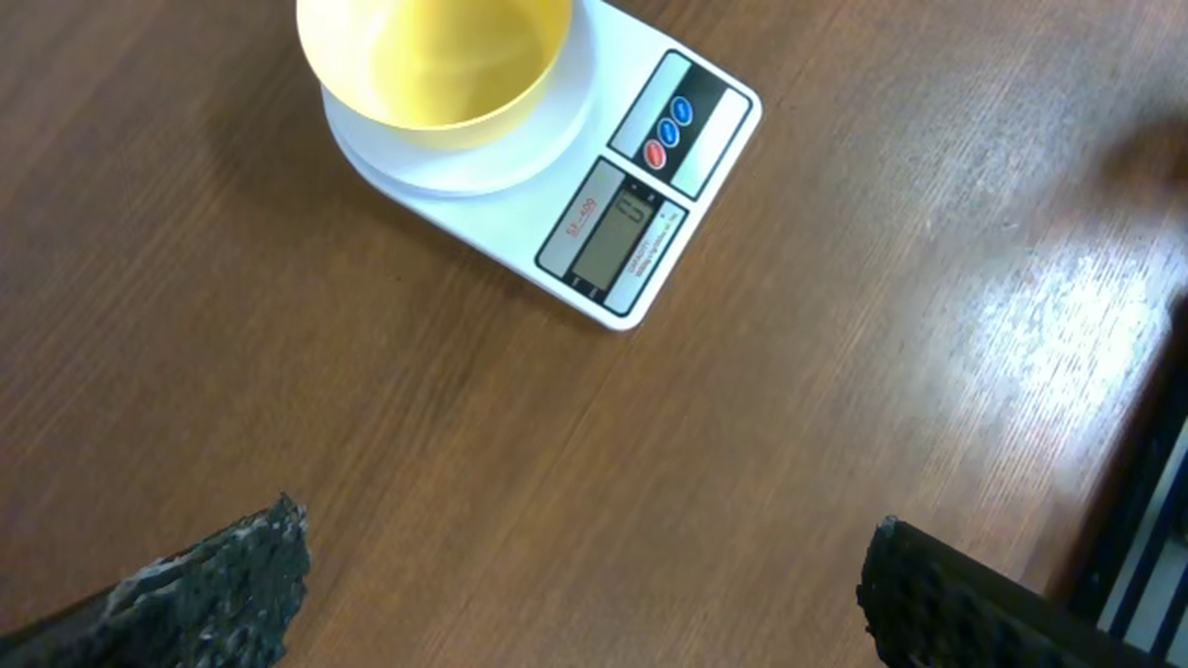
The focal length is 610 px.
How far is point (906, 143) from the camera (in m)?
0.340
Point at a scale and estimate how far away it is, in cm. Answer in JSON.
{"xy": [580, 197], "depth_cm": 31.0}
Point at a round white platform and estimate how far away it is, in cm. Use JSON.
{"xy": [479, 169], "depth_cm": 29.8}
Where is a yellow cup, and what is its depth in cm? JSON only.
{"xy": [435, 65], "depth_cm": 30.1}
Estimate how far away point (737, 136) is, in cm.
32.4
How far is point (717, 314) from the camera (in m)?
0.324
